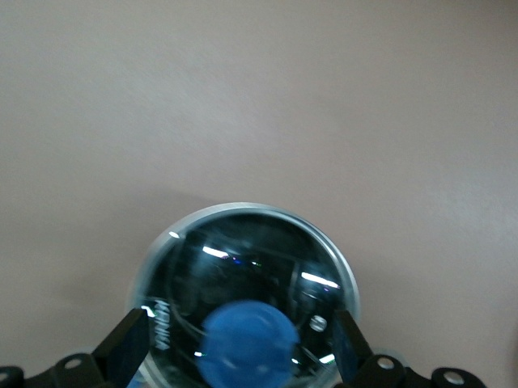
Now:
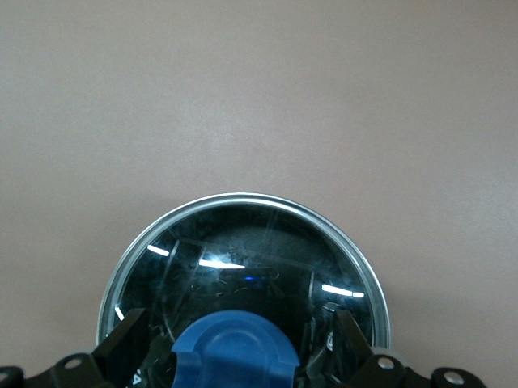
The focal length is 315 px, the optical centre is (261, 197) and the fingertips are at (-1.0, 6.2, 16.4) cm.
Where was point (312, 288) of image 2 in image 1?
[296, 276]
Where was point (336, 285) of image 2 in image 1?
[315, 275]
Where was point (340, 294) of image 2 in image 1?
[319, 283]
